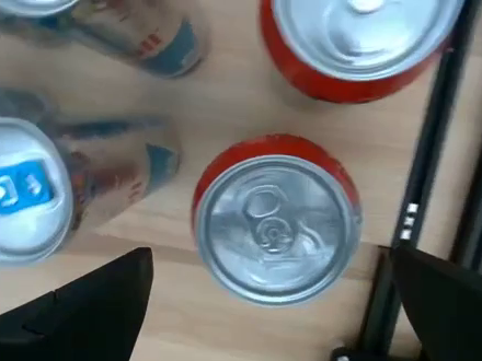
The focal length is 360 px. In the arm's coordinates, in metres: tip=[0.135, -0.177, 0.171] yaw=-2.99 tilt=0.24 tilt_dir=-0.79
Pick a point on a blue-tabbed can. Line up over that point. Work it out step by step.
Blue-tabbed can: at (0, 191)
Where the gripper would land: (280, 244)
Error right in the picture ≈ -0.093 m
Error up in the picture ≈ 0.019 m
Picture right, in the arm's axes = (cos(yaw), sin(yaw)) = (cos(-2.99), sin(-2.99)) = (-0.989, -0.151)
Picture up, in the arm's axes = (-sin(yaw), cos(yaw)) = (0.151, -0.989)
Move = error right * picture right + error up * picture up = -0.093 * (-0.989, -0.151) + 0.019 * (0.151, -0.989) = (0.095, -0.005) m
New position = tip + move = (0.135, -0.177) + (0.095, -0.005) = (0.230, -0.182) m
Length of the move = sqrt(0.095^2 + (-0.005)^2) = 0.095 m
Already lined up (within 0.02 m)? 0.095 >= 0.02, so no
